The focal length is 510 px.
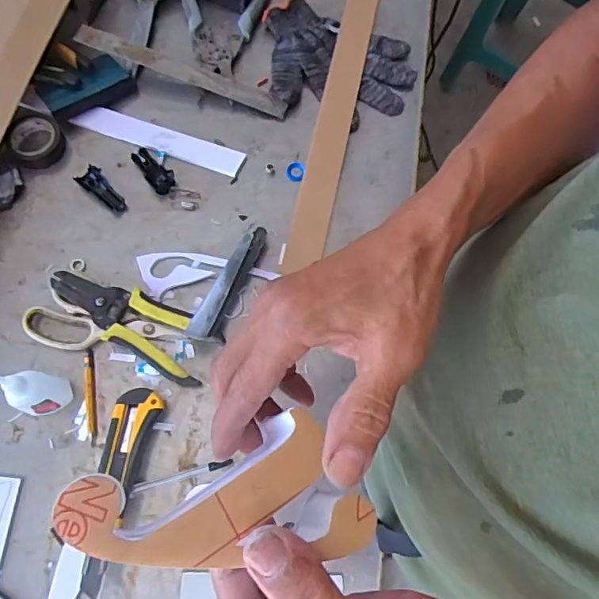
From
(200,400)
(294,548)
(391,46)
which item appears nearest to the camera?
(294,548)

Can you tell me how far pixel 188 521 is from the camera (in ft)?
0.700

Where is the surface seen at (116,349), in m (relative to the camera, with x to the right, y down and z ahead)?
(-0.180, 0.048, 0.502)

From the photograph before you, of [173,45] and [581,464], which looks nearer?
[581,464]

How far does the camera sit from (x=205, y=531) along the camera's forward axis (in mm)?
215

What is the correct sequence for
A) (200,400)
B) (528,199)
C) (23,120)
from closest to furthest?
(528,199) < (200,400) < (23,120)

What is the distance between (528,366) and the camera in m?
0.250

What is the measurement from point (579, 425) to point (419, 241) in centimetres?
11.2

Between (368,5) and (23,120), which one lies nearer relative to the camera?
(23,120)

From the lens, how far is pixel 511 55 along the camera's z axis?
1.620m

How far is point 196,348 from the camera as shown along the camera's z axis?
505 mm

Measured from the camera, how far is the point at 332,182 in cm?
57.1

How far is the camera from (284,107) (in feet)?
1.922

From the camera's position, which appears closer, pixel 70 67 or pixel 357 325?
pixel 357 325

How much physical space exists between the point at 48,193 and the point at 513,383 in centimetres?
51.0

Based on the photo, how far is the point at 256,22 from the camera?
0.624 metres

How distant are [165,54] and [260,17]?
0.127m

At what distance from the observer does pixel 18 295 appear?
0.519 metres

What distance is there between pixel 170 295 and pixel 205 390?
0.103 metres

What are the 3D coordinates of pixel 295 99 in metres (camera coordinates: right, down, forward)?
(-0.004, -0.229, 0.587)

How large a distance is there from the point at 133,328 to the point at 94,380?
61mm

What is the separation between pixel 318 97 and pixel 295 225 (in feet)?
0.564

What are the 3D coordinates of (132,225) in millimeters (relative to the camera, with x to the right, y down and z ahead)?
(-179, -79, 549)
